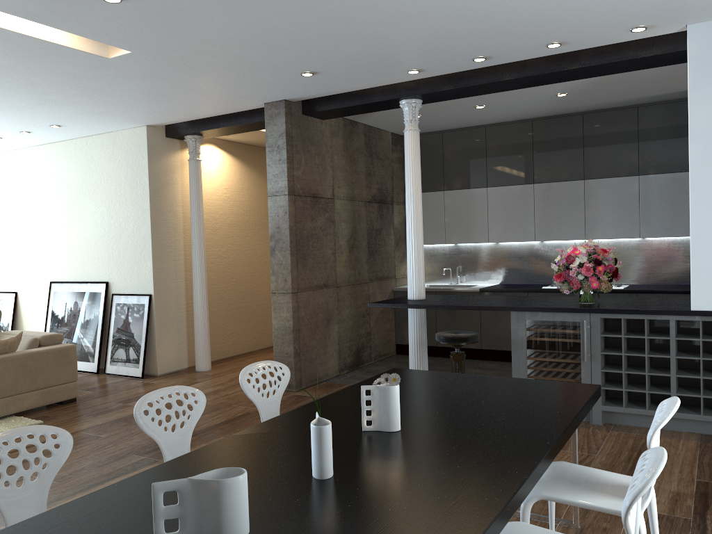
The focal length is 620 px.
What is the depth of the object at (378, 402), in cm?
253.4
